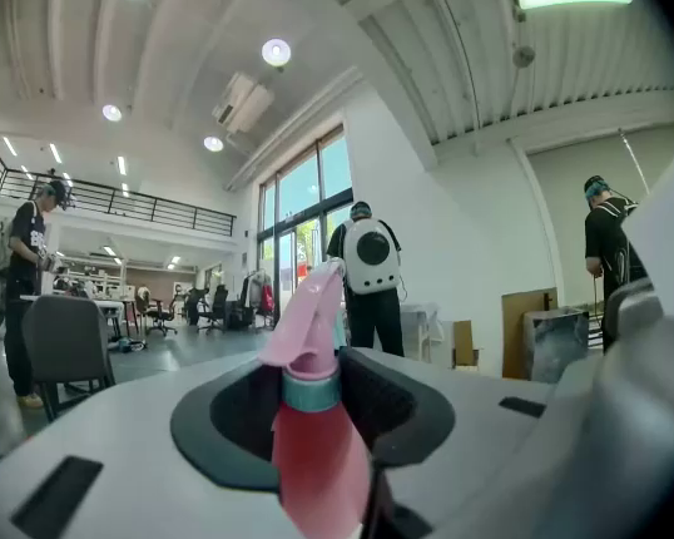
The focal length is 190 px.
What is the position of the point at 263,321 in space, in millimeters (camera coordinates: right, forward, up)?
(-1719, 4214, -1267)

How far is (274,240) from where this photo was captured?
4657 millimetres

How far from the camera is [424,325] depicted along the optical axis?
5.055 feet

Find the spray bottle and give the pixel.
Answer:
[318,460]

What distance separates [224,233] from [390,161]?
522.3cm

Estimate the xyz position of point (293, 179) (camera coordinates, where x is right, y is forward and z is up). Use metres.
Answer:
(-1.089, 4.500, 2.344)

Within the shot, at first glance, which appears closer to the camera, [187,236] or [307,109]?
[307,109]

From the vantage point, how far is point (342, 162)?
355.2cm

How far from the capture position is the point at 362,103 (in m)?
2.854

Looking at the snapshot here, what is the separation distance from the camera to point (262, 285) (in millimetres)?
4219

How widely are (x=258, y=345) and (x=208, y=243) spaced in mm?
3700

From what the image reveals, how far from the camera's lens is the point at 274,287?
454.3cm

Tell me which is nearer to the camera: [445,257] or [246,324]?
[445,257]

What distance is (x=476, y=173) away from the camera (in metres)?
1.875

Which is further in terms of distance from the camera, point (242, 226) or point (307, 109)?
point (242, 226)

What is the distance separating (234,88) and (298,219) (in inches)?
130.66

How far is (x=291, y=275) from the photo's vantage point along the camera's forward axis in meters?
4.257

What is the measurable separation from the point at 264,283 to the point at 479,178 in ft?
14.360
